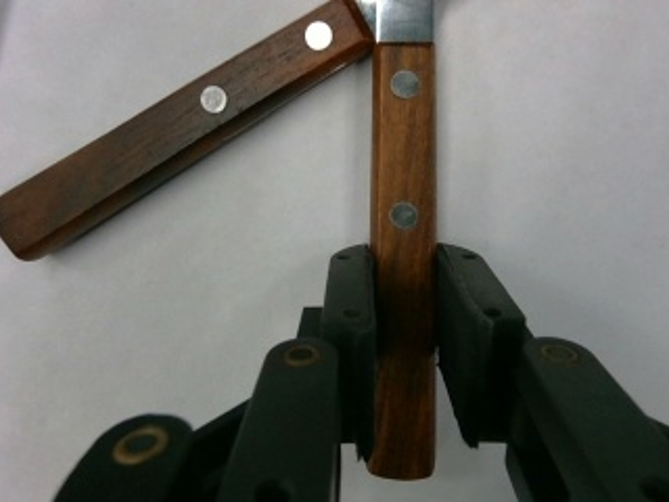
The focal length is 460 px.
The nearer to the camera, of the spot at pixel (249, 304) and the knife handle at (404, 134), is the knife handle at (404, 134).
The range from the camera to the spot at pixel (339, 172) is 109 mm.
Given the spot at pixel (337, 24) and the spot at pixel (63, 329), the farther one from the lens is the spot at pixel (63, 329).
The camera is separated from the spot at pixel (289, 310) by 113 mm.
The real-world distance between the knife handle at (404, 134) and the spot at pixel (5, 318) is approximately 112 mm.
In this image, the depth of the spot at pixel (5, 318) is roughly 123 mm.
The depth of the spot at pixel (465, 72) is 104 mm.
